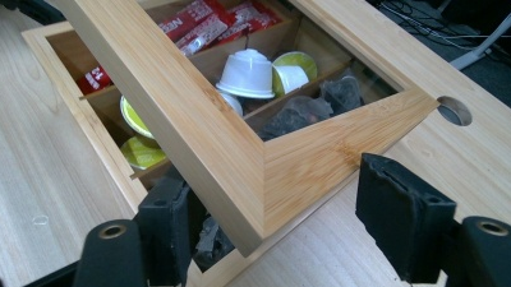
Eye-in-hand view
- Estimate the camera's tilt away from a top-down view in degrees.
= 34
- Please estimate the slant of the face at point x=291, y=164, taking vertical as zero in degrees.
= 73
